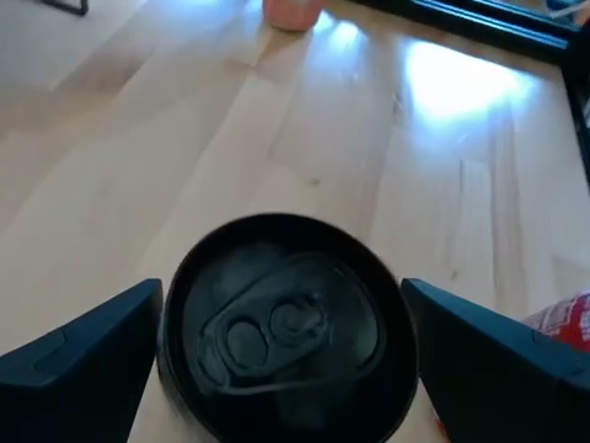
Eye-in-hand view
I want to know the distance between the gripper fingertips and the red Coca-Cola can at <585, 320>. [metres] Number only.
0.122

